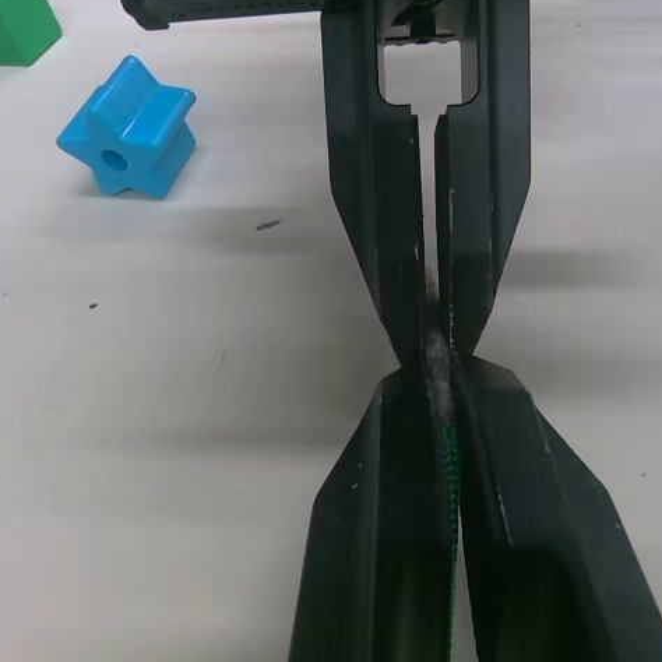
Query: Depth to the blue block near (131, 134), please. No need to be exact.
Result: about 15 centimeters
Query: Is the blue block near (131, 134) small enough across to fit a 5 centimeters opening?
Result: yep
